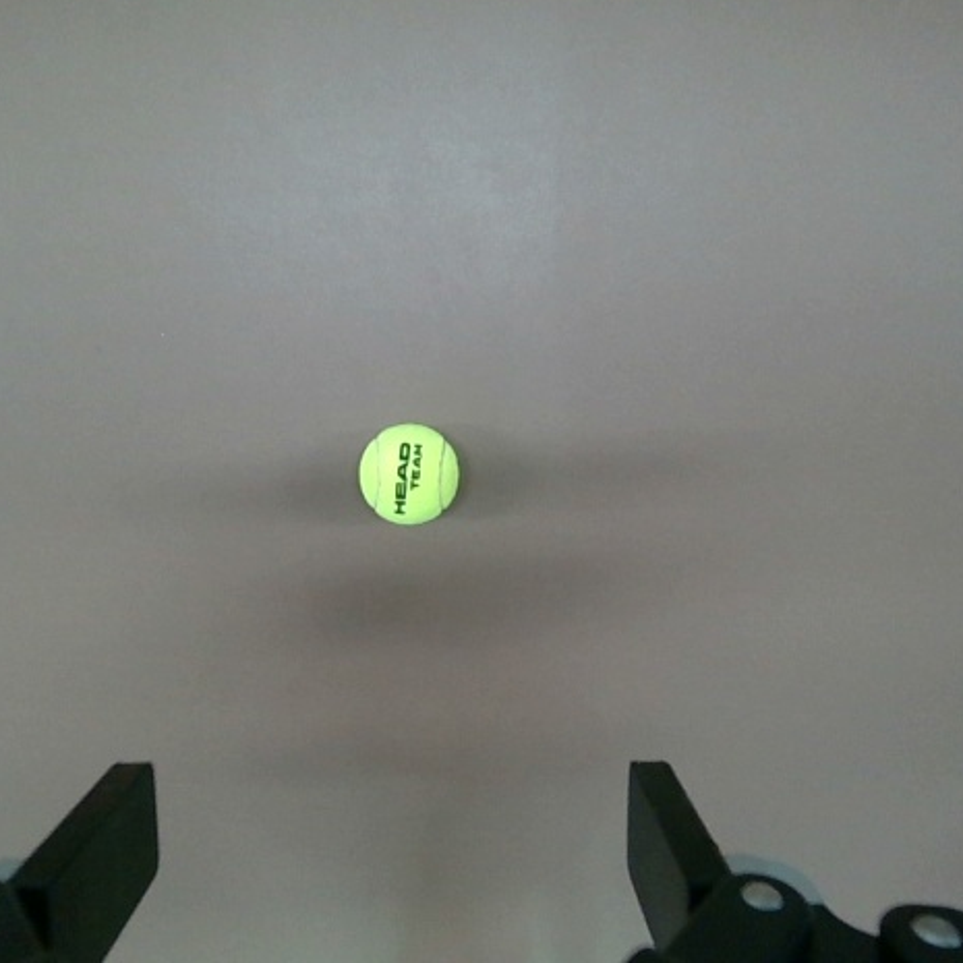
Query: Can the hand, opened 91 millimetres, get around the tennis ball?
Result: yes
